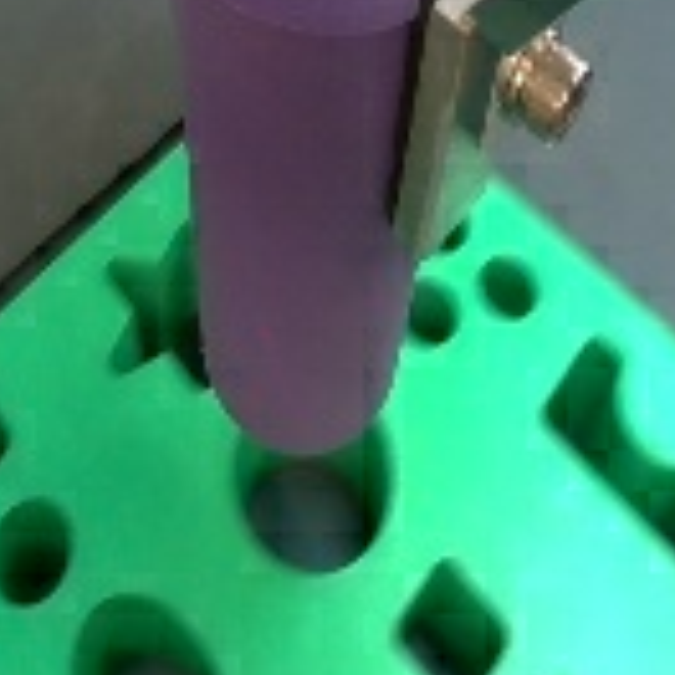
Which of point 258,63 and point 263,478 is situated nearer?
point 258,63

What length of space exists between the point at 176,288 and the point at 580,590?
0.542ft

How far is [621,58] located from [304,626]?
298 millimetres

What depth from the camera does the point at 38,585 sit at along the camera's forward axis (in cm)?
27.5

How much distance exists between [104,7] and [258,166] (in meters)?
0.265

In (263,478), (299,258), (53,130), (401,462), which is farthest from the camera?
(53,130)

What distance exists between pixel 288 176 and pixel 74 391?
0.170 metres

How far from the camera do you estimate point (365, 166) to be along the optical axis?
125 mm

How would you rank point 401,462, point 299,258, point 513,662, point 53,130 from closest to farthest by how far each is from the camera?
1. point 299,258
2. point 513,662
3. point 401,462
4. point 53,130

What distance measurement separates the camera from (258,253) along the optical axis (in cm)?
13.9

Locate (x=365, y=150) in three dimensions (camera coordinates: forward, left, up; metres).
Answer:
(0.122, -0.004, 0.022)

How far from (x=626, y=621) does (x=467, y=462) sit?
0.189ft

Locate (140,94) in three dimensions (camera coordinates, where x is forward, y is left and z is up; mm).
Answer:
(368, 93, 86)

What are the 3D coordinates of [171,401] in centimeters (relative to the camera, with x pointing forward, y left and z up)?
(27.1, 5.7, -1.6)

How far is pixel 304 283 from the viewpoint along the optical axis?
0.143 metres

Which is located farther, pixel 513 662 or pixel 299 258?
pixel 513 662

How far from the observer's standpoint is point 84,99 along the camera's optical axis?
1.154 ft

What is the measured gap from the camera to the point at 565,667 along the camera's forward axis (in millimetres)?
247

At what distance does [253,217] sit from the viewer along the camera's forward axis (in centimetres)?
13.4

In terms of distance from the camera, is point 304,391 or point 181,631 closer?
point 304,391

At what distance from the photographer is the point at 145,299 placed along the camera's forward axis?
12.08 inches

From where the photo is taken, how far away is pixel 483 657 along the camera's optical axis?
27.3cm

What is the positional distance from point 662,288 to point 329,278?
268 millimetres
